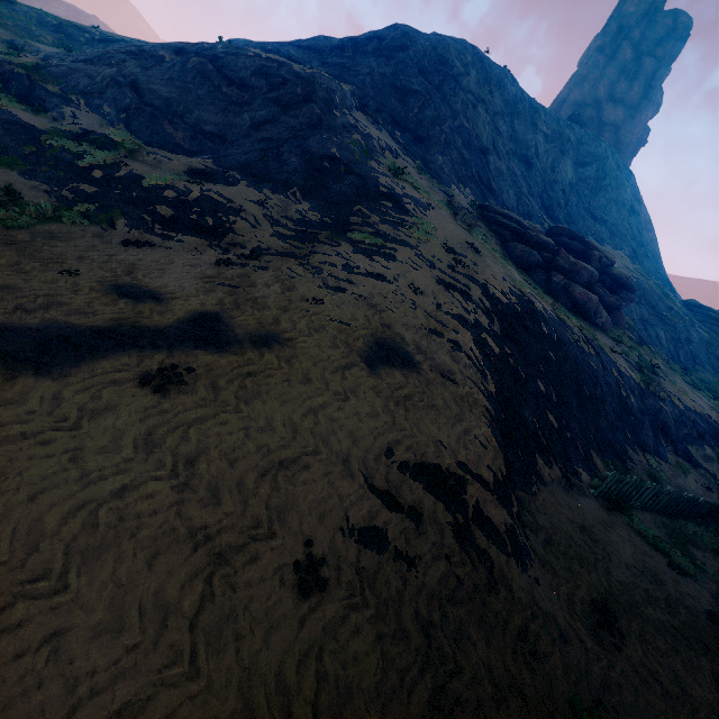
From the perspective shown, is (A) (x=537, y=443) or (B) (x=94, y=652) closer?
(B) (x=94, y=652)

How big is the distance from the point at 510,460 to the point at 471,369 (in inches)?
99.2

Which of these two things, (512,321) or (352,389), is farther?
(512,321)

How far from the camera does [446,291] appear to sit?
1216cm

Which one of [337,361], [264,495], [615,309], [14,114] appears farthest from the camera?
[615,309]

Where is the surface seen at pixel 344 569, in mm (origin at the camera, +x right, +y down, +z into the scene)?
(-192, 2650, 4547)

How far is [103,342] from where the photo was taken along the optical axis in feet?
19.8

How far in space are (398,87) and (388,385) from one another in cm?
3236

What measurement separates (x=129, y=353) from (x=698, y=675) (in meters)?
11.2

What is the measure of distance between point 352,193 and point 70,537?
1639cm

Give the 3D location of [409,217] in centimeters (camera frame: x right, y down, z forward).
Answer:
(223, -633, 1602)

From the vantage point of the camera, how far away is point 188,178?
51.8 ft

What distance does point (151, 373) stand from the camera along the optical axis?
5.62 m

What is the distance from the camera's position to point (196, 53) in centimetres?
2173

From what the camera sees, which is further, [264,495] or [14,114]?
[14,114]

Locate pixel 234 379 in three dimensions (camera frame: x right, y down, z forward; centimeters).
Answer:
(-218, 34, 624)

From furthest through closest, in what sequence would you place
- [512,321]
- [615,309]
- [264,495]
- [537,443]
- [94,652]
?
[615,309] → [512,321] → [537,443] → [264,495] → [94,652]

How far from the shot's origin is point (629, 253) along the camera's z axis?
52.0 metres

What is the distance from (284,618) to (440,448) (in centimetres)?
392

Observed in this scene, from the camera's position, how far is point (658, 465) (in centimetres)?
1619

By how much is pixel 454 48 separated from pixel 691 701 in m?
45.8

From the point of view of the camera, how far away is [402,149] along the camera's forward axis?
25297mm

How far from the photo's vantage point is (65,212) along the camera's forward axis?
11.1 metres
